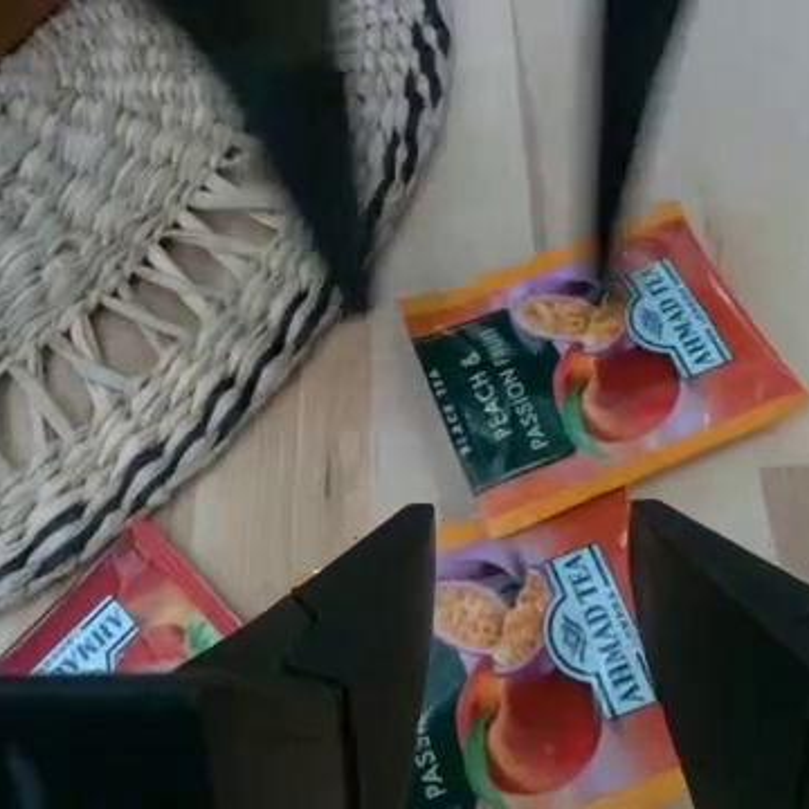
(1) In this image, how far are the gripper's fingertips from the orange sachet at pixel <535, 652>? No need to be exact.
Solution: ~2 in.
